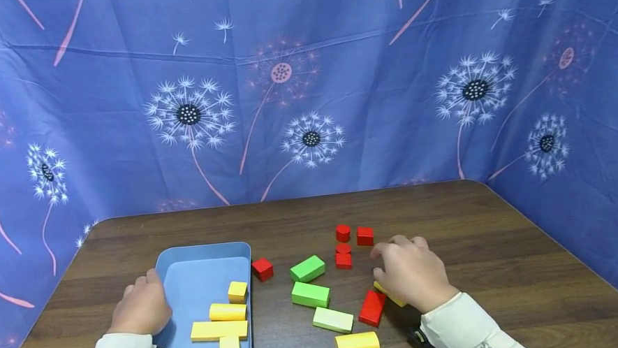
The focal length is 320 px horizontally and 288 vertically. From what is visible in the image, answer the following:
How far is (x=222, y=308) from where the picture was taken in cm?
51.7

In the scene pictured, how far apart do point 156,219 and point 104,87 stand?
37.5 centimetres

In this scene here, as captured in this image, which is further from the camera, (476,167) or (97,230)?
(476,167)

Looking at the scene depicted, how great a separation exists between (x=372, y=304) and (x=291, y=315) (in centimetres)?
13.8

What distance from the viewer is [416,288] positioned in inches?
18.21

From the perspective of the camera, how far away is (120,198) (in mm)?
749

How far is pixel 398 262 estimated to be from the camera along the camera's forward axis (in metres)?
0.49

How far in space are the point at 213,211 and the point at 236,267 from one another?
9.85 inches

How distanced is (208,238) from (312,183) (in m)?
0.30

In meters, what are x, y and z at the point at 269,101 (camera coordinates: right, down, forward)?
(-0.085, -0.166, 0.677)

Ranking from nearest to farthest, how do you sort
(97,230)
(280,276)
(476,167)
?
(280,276) < (97,230) < (476,167)

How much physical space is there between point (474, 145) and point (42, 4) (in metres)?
0.96

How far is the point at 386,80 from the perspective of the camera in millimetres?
730

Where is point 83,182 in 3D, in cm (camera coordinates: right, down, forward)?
(-52.3, 2.1, 69.1)

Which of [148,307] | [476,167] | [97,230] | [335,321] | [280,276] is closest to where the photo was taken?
[148,307]

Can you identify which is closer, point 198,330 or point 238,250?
point 198,330

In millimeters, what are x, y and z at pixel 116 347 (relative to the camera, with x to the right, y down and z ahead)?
(-249, 250, 380)

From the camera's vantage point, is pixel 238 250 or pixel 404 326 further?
pixel 238 250

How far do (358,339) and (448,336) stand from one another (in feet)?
0.41

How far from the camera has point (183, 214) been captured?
80.7 centimetres

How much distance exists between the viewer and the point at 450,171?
91.9 cm

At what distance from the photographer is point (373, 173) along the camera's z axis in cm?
86.7

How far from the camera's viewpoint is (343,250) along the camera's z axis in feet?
2.19
